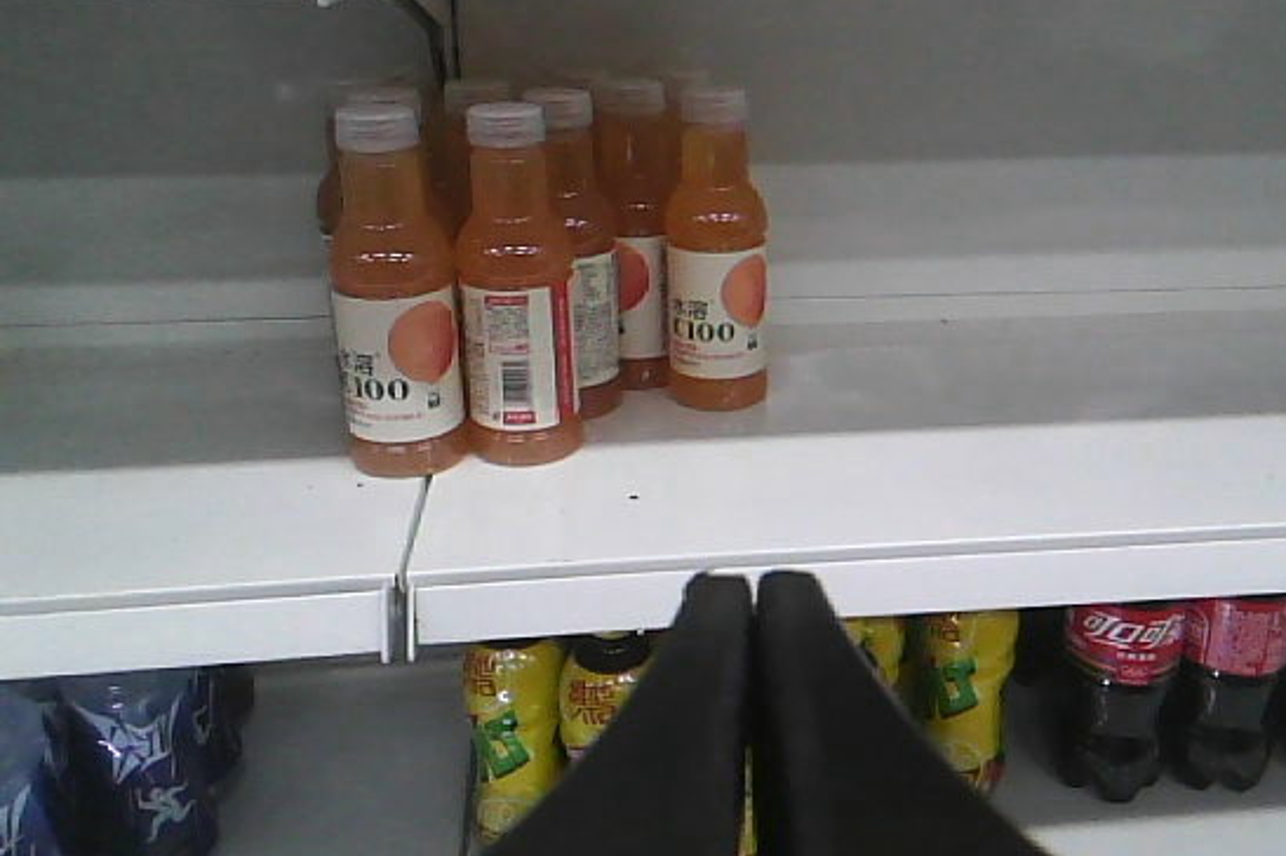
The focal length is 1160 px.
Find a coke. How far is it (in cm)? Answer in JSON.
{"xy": [1120, 645], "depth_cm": 78.5}
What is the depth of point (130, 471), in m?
0.65
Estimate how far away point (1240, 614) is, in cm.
78.7
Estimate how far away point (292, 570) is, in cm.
55.7
